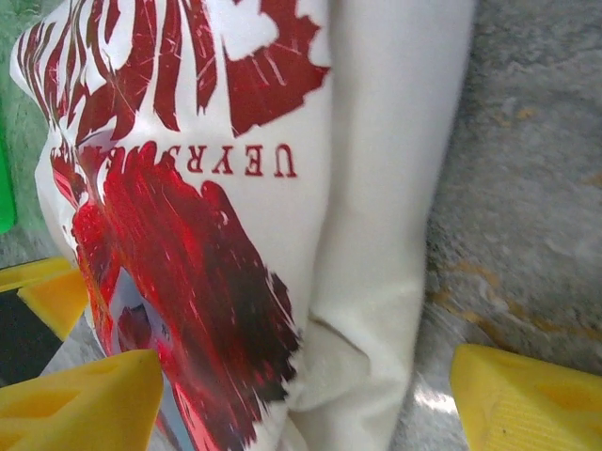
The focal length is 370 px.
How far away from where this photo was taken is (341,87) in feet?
0.26

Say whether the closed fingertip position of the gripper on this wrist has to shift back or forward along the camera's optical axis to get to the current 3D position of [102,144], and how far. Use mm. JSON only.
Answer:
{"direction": "forward", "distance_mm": 32}

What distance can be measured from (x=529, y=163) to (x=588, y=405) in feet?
0.16

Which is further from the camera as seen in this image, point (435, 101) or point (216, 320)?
point (216, 320)

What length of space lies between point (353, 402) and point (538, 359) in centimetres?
4.7

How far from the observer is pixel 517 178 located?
0.262 ft

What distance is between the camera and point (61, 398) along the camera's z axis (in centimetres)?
7.2

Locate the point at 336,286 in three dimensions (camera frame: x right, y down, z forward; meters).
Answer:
(0.009, 0.015, 0.093)

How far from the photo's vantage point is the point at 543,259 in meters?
0.08

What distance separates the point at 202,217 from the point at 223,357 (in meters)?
0.04

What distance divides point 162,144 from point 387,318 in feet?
0.25

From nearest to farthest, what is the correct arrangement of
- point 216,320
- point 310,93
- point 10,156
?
point 310,93
point 216,320
point 10,156

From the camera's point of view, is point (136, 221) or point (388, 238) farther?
point (136, 221)

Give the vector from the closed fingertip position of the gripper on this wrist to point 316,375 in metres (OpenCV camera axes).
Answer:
(0.003, 0.004, 0.002)

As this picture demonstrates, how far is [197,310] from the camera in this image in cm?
10.4

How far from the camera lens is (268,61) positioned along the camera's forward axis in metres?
0.08

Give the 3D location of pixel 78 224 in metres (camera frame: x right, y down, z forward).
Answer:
(-0.098, -0.001, 0.159)

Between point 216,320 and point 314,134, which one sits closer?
point 314,134

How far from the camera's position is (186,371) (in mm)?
113

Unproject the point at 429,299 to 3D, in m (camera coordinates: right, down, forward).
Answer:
(0.034, 0.020, 0.098)

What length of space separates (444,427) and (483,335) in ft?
0.10

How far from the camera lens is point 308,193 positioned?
0.269ft

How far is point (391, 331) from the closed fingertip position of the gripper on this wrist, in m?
0.02

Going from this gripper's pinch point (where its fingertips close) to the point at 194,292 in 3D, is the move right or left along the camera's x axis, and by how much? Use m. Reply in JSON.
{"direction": "left", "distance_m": 0.032}

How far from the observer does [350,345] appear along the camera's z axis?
0.10m

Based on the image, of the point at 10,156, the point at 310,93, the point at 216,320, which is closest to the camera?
the point at 310,93
